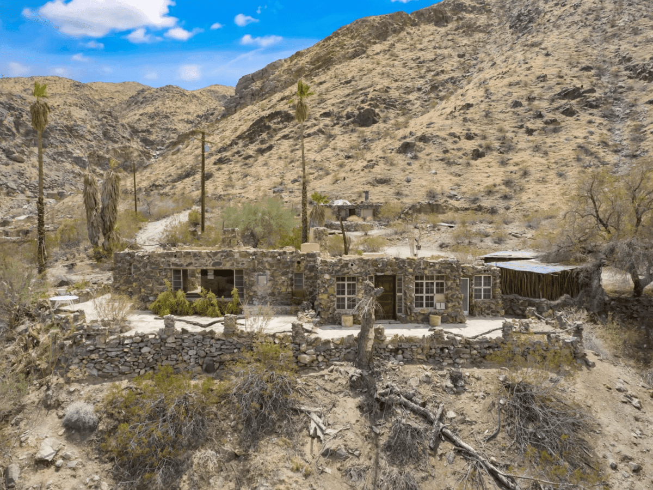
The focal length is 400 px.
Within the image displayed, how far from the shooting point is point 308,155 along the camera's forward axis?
54.8 meters

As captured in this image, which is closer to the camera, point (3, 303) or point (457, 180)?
point (3, 303)

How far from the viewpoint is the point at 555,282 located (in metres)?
19.3

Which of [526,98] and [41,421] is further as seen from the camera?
[526,98]

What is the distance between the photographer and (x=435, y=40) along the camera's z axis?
244 ft

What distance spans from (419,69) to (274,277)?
202ft

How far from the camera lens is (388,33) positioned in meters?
78.5

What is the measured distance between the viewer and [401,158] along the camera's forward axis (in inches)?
1864

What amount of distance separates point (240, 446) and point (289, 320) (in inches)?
211

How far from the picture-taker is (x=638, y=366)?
48.9ft

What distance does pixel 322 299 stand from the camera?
52.8 ft

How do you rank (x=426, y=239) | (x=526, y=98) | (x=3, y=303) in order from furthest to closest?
(x=526, y=98) > (x=426, y=239) > (x=3, y=303)

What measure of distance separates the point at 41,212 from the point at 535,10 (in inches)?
2977

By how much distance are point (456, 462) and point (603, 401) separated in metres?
5.44

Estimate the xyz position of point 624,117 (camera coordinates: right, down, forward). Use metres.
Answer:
(33.55, -14.31, 45.31)

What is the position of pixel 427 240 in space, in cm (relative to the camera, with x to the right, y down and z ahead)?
(824, -36, 3291)

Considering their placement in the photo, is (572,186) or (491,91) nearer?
(572,186)

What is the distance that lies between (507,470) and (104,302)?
16.0 m

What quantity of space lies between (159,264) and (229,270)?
10.9 ft

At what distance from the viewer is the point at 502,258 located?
23234mm

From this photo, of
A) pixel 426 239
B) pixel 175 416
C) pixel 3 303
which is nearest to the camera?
pixel 175 416

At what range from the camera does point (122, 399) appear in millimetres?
12180

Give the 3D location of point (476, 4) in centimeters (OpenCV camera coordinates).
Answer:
(2937, -4684, 7869)
